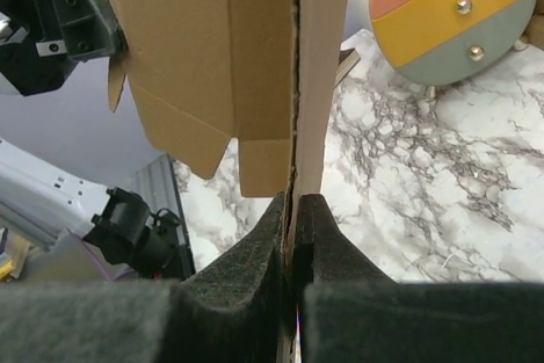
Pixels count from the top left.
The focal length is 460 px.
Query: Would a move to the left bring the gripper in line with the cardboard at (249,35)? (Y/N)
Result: Y.
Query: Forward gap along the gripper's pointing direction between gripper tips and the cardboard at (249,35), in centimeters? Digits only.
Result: 10.2
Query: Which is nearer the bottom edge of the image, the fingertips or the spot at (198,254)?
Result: The spot at (198,254).
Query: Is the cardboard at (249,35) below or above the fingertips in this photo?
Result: Above.
